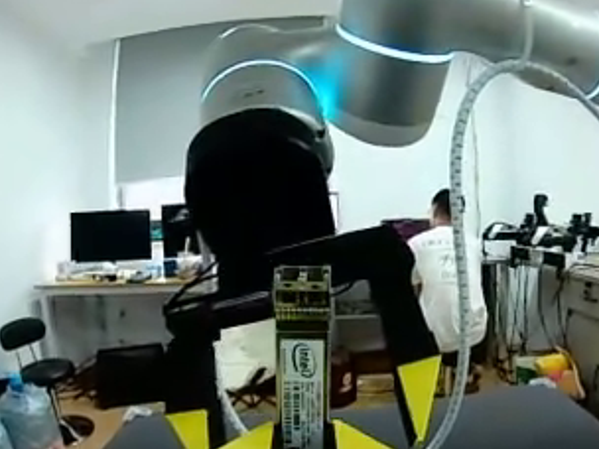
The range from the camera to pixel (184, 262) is 8.2 ft.
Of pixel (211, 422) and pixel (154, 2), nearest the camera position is pixel (211, 422).
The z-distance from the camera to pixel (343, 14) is 1.0 ft.
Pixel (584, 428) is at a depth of 1.3 ft.
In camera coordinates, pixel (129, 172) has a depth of 9.9 ft.
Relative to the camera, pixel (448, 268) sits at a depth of 5.9 ft.
